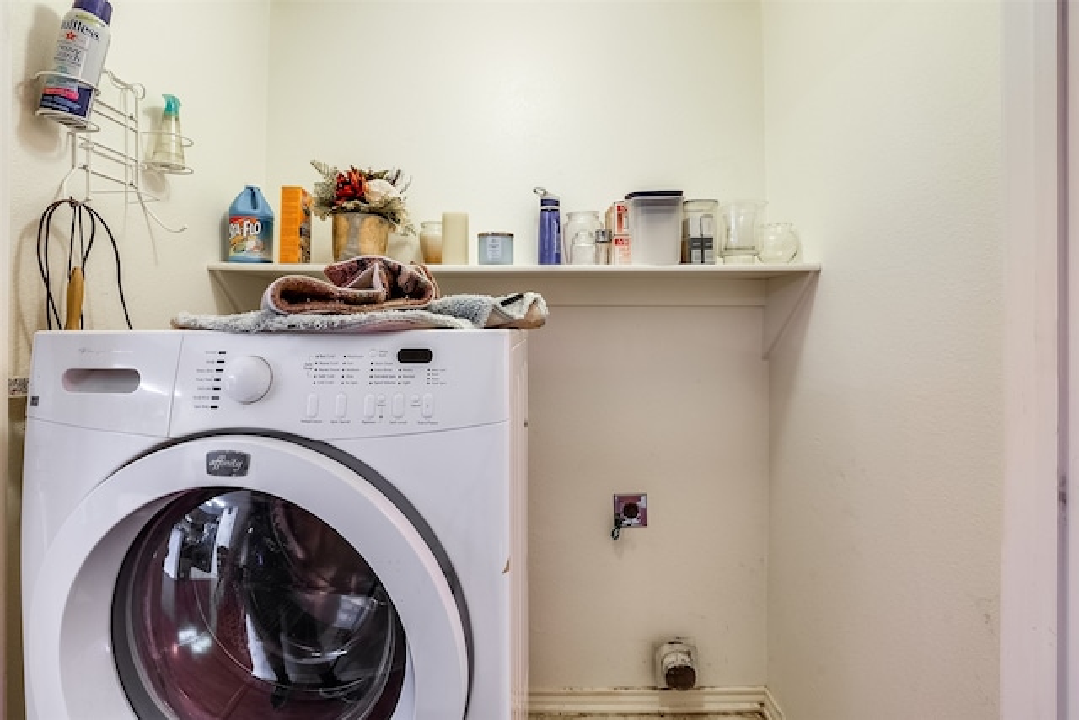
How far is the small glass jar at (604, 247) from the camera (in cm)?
127.2
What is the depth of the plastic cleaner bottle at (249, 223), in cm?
118.0
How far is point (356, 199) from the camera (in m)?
1.210
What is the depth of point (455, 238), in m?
1.261
